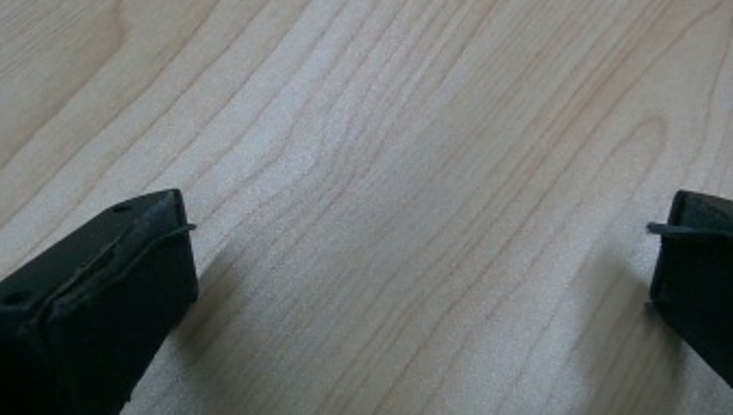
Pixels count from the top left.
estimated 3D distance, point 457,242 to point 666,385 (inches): 1.9
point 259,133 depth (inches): 4.4
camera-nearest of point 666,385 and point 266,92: point 666,385
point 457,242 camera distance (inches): 3.9
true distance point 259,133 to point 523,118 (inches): 2.4
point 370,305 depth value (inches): 3.7
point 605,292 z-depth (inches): 3.6
